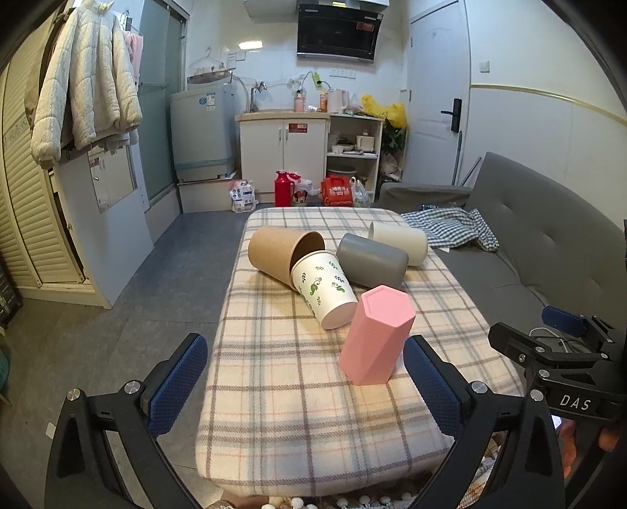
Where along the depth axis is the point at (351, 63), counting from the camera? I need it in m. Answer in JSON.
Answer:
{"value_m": 1.626}
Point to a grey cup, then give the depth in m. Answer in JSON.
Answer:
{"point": [372, 260], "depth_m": 0.329}
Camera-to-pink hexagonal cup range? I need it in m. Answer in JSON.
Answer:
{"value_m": 0.194}
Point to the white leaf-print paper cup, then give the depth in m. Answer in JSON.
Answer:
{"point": [323, 289], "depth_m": 0.279}
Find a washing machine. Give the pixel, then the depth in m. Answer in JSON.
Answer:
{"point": [203, 134], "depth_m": 1.547}
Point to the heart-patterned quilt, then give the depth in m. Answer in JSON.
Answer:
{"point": null, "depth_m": null}
